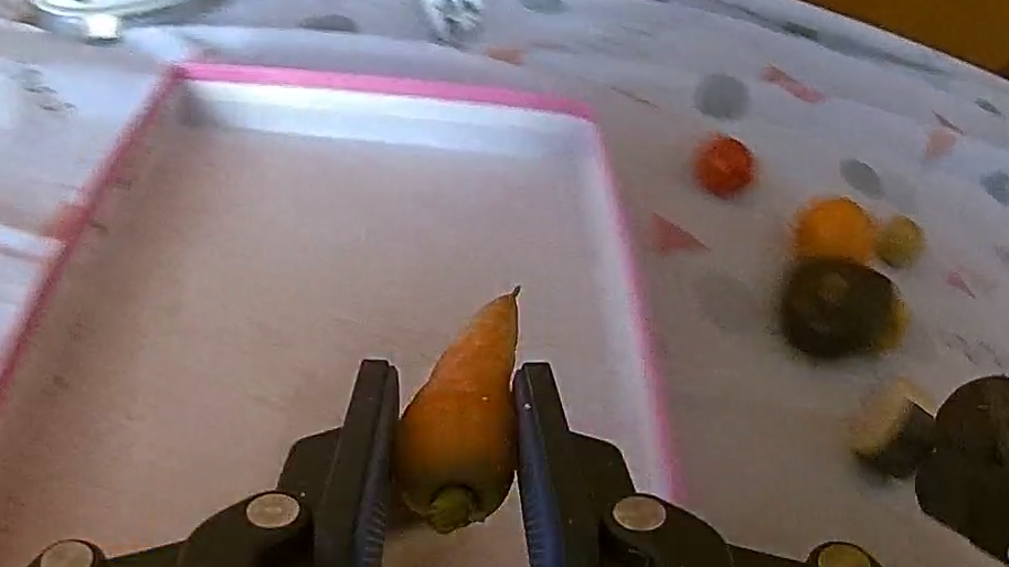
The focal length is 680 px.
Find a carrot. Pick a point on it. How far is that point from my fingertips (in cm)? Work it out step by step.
Where the fingertips would meet: pixel (448, 376), depth ≈ 13.1 cm
Carrot: pixel (458, 426), depth ≈ 10.9 cm
Ahead = object depth − fingertip depth = 10.9 − 13.1 = -2.2 cm
Right of the fingertips ≈ 0.2 cm
Down from the fingertips ≈ 0.3 cm
Straight-line distance = √(ahead² + right² + down²) = √((-2.2)² + 0.2² + 0.3²) = 2.2 cm
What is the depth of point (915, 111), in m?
0.41
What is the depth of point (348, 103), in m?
0.29
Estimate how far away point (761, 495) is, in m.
0.19
